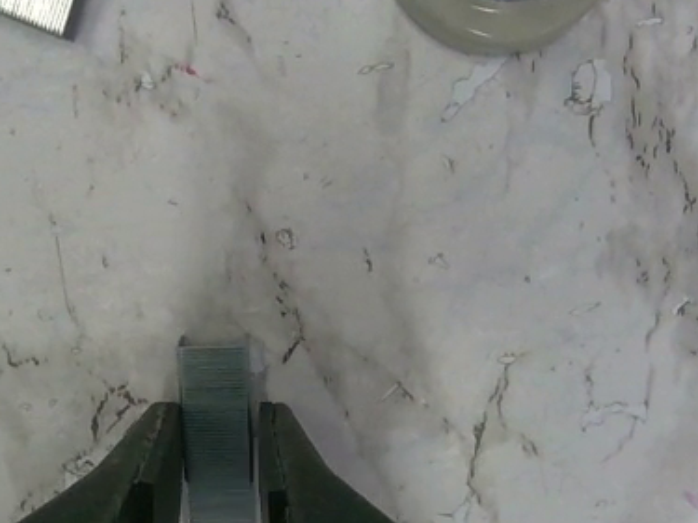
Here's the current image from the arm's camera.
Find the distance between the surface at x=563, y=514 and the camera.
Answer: 15.7 centimeters.
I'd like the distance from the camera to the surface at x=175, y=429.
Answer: 12.8 centimeters.
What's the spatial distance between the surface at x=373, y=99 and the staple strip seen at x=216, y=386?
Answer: 5.7 centimeters.
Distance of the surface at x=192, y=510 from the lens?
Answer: 15.0 centimeters.
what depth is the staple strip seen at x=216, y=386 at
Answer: 14.5 centimeters.
